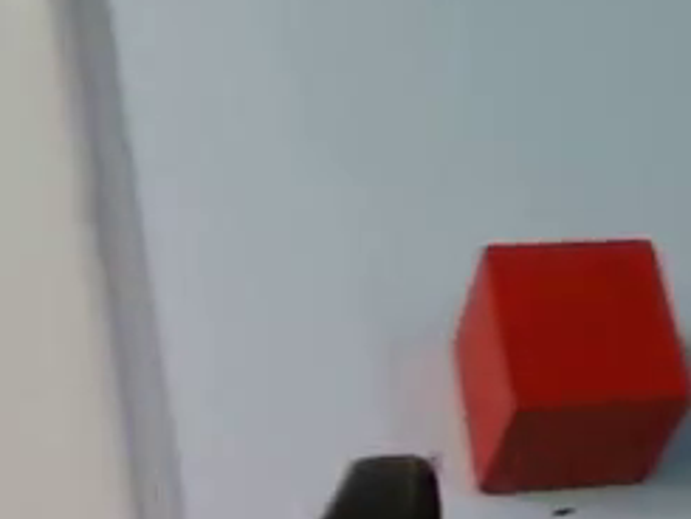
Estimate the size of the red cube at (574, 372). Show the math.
Physical size: about 6.6 cm
Opposite edges: (565, 244), (582, 486)
Size in pixels = sqrt((582 - 565)^2 + (486 - 244)^2) = 243 px
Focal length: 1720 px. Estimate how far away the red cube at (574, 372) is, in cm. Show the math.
Distance = focal length * physical size / size in pixels = 1720 * 6.6 / 243 = 46.7 cm
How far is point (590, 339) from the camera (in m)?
0.442
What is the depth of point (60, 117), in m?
0.533
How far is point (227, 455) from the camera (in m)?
0.461
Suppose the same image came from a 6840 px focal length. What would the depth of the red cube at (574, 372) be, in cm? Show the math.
Distance = focal length * physical size / size in pixels = 6840 * 6.6 / 243 = 185.8 cm
